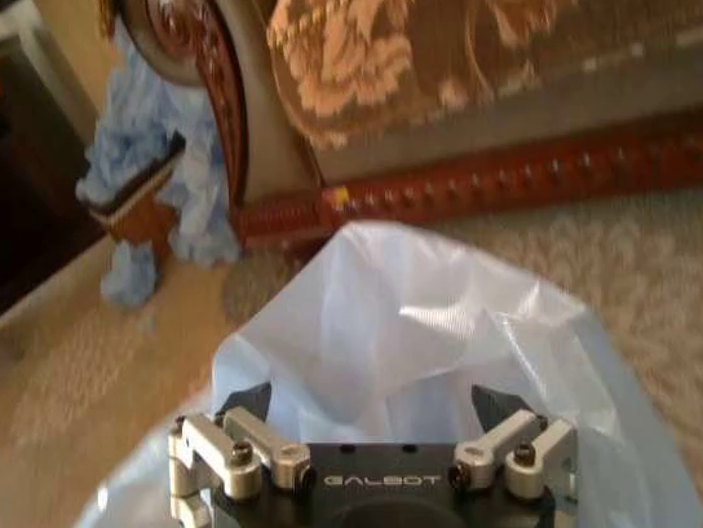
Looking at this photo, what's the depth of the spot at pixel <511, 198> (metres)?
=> Approximately 0.671 m
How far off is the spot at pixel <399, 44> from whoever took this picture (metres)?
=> Approximately 0.538 m
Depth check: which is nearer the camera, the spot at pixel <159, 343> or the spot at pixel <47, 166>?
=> The spot at pixel <159, 343>
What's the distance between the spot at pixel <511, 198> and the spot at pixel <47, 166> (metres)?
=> Approximately 1.797 m
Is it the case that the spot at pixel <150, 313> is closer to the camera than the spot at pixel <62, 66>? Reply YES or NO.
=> YES
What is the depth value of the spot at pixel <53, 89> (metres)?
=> Approximately 1.908 m
